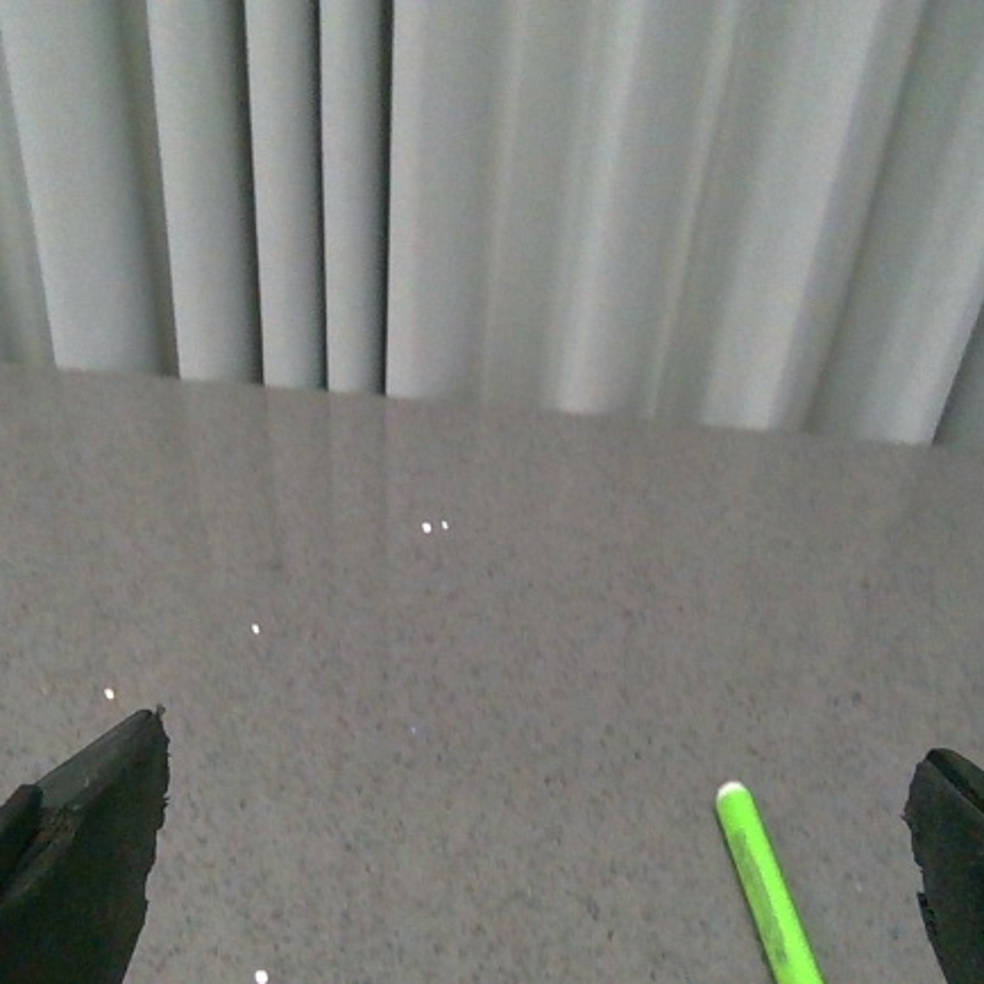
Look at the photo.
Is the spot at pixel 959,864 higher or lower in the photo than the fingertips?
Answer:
lower
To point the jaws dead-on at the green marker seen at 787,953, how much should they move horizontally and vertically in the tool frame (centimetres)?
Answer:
right: 10.9 centimetres / down: 20.8 centimetres
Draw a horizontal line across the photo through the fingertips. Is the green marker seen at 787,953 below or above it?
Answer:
below
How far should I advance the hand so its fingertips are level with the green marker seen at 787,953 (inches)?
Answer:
4.9 inches
